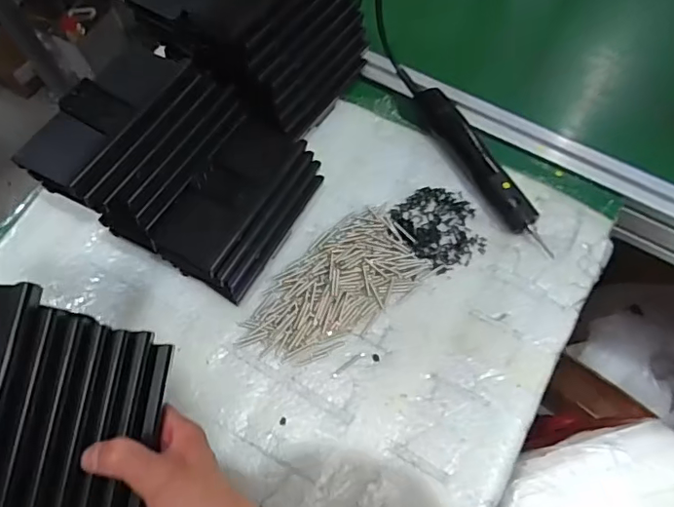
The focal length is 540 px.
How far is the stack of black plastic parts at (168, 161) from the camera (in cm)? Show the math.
Opposite edges: (64, 96), (280, 242)
Physical span across the line of sight: about 27.0 cm
Span in pixels = sqrt((280 - 64)^2 + (242 - 96)^2) = 261 px
Distance = focal length * physical span / span in pixels = 540 * 27.0 / 261 = 55.9 cm
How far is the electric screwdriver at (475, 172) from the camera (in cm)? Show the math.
Opposite edges: (400, 66), (553, 256)
Physical span across the line of sight: about 27.5 cm
Span in pixels = sqrt((553 - 400)^2 + (256 - 66)^2) = 244 px
Distance = focal length * physical span / span in pixels = 540 * 27.5 / 244 = 60.9 cm
